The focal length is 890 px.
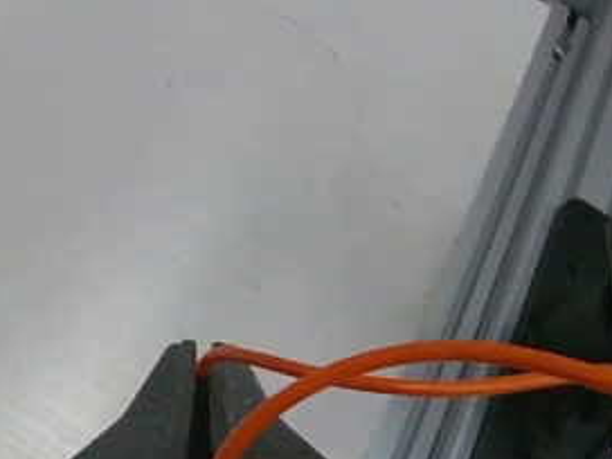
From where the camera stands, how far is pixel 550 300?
0.505 meters

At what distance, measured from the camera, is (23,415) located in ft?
1.227

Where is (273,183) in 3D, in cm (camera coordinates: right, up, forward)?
(-2.2, 2.4, 47.9)

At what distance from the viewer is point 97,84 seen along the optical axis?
0.464 m

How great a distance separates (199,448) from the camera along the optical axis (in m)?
0.103

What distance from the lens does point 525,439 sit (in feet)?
1.515

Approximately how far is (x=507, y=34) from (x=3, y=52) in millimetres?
328

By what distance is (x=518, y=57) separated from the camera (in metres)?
0.597

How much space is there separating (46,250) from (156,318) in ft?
0.204

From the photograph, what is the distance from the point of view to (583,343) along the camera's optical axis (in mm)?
446

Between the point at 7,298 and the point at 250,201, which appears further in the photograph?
the point at 250,201

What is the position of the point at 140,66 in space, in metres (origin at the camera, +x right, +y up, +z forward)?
(-0.094, 0.089, 0.479)

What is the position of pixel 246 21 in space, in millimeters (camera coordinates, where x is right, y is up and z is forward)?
(-39, 121, 522)

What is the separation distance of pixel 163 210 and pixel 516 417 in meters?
0.212

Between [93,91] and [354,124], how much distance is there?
0.152 metres

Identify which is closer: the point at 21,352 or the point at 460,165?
the point at 21,352

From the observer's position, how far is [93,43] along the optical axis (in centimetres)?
47.4

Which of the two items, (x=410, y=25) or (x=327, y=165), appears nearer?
(x=327, y=165)

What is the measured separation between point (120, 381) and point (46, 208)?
9.4 centimetres

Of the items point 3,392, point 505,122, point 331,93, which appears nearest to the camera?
point 3,392

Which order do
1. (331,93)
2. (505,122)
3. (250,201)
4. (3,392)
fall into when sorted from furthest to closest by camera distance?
(505,122) → (331,93) → (250,201) → (3,392)

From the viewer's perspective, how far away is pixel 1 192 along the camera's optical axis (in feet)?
1.364

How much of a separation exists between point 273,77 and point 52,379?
220 mm
